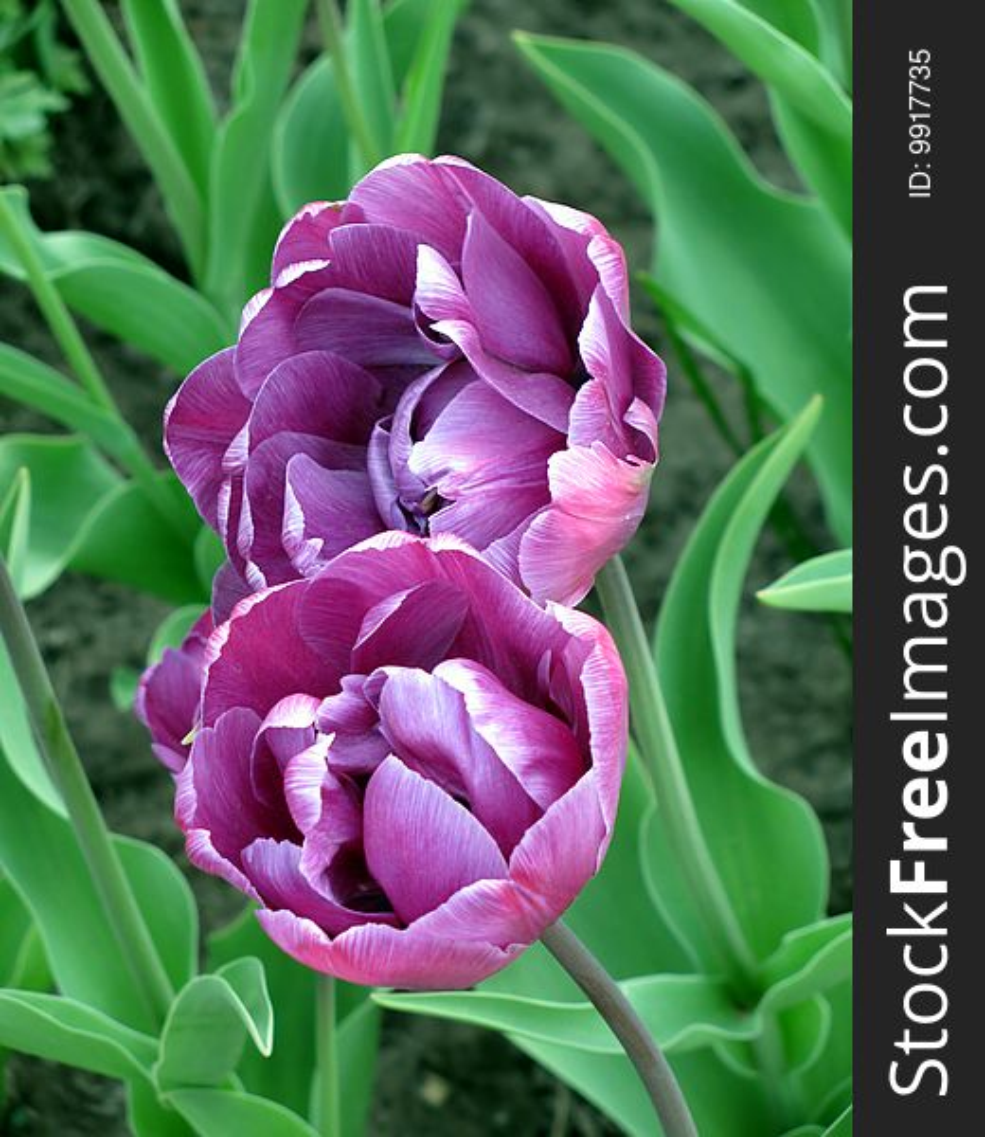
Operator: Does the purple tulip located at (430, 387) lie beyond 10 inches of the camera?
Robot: yes
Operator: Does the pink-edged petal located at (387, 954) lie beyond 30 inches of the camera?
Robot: no
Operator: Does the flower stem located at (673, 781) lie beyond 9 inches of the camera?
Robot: yes
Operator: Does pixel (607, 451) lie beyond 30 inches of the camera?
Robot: no
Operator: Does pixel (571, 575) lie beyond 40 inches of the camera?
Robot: no
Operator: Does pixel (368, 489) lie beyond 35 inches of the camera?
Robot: no
